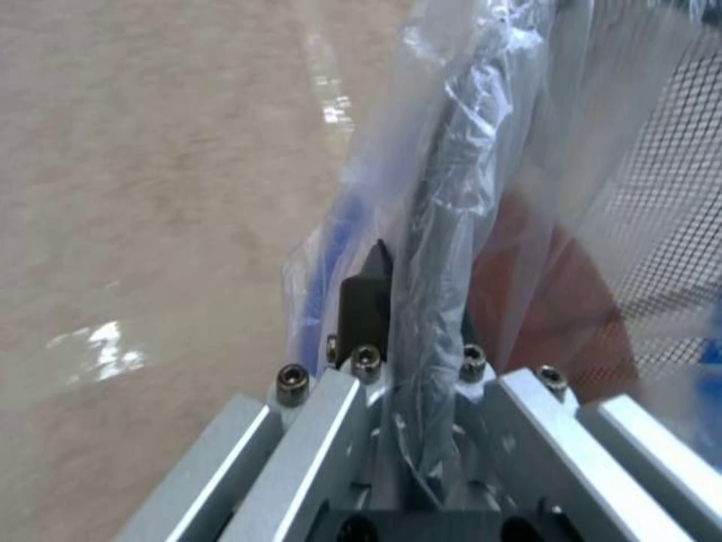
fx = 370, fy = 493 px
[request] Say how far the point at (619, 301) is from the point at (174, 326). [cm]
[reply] 38.9cm
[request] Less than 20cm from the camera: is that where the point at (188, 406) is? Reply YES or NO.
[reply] NO
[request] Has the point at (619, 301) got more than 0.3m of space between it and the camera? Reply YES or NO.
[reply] NO
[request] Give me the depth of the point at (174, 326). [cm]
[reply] 38.6cm
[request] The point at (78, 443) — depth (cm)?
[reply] 33.4cm
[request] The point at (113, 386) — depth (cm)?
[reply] 35.4cm
